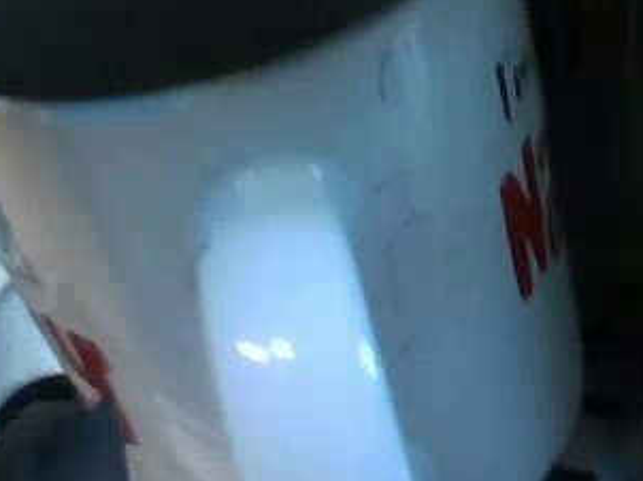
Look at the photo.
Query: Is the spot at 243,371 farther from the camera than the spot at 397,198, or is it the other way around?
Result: The spot at 397,198 is farther.
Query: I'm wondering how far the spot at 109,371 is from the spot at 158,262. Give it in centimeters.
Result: roughly 2.8 centimeters
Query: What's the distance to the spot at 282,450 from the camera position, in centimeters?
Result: Close to 12.3 centimeters.
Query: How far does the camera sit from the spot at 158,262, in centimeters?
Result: Somewhere near 15.4 centimeters.
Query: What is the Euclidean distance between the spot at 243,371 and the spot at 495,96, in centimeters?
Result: Looks like 5.5 centimeters.
